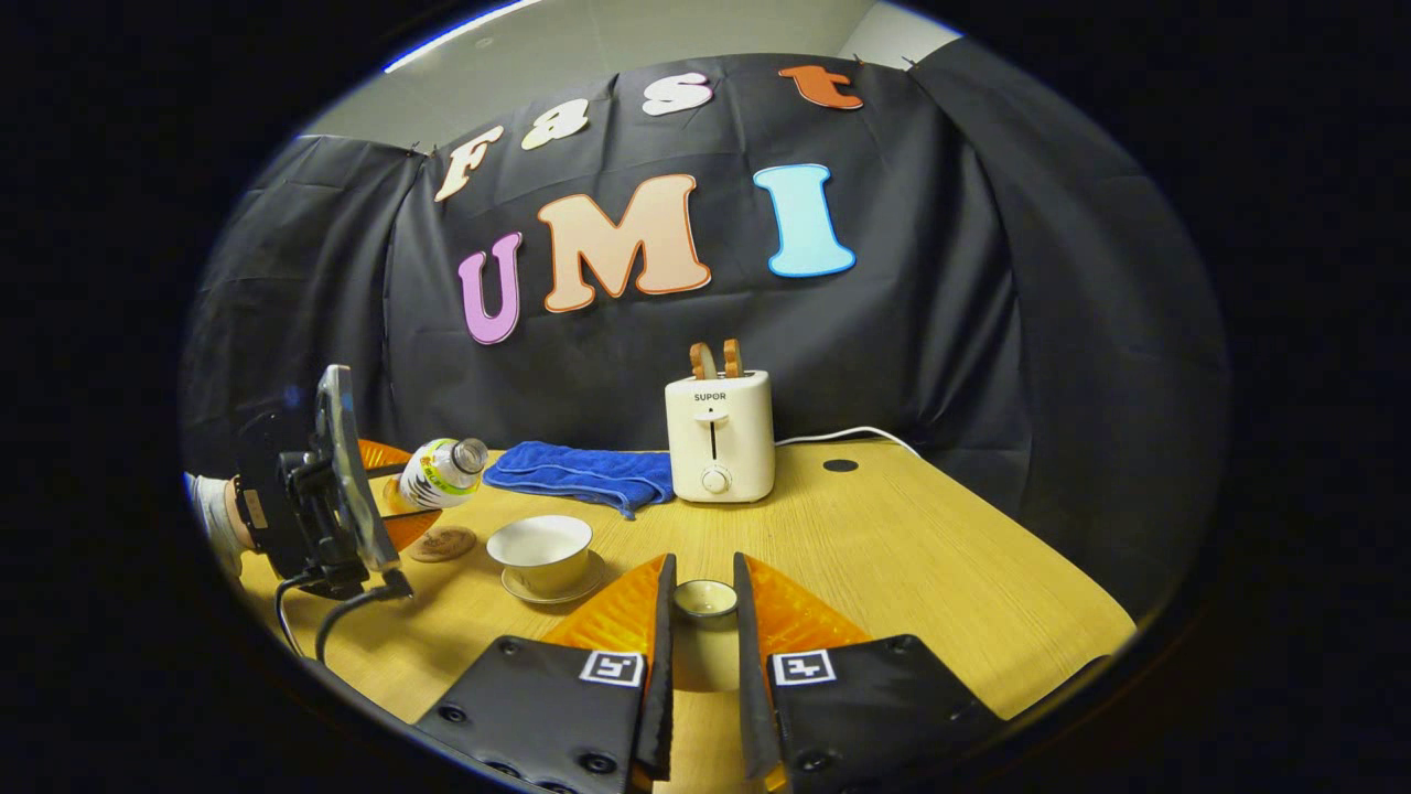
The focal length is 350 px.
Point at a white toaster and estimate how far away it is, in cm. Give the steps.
Position in the image: (718, 409)
Endpoints: (669, 442), (772, 434)
Size in the image = sqrt((772 - 669)^2 + (442 - 434)^2) = 103 px
True size ≈ 12.7 cm
Depth = focal length * true size / size in the image = 350 * 12.7 / 103 = 43.2 cm
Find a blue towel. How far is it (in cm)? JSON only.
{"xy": [610, 478], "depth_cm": 47.2}
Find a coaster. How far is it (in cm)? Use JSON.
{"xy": [590, 580], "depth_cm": 24.2}
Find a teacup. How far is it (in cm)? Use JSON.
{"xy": [536, 544], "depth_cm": 24.6}
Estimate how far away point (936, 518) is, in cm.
30.3
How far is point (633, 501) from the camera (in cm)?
42.1
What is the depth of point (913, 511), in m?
0.334
